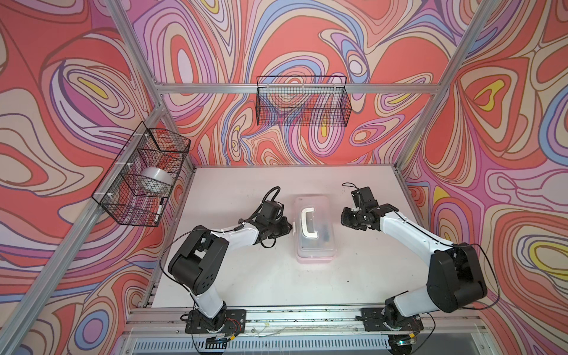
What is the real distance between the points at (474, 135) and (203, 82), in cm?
106.2
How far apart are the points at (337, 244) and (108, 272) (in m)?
0.817
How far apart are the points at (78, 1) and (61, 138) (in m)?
0.386
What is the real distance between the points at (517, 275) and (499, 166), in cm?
32.7
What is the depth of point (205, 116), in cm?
104.2
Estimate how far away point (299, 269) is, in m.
0.867
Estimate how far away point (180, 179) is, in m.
1.161
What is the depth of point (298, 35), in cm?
80.8
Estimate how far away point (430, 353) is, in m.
0.694
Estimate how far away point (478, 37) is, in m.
0.771
